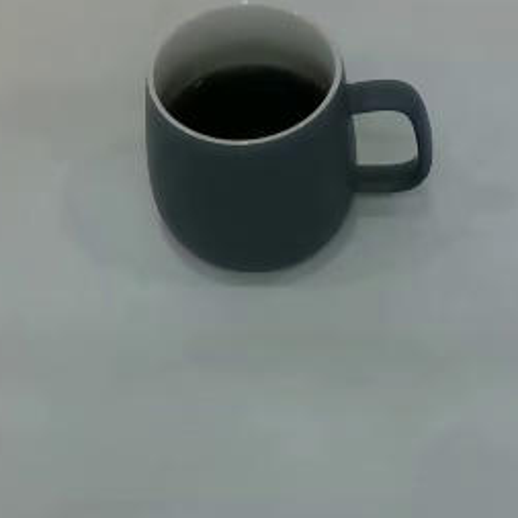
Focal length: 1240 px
spatial distance the cup at (250,195) to the coffee at (242,103):
3 inches
required jaw opening for the cup:
4 inches
range to the coffee at (242,103):
22 inches
depth to the cup:
21 inches
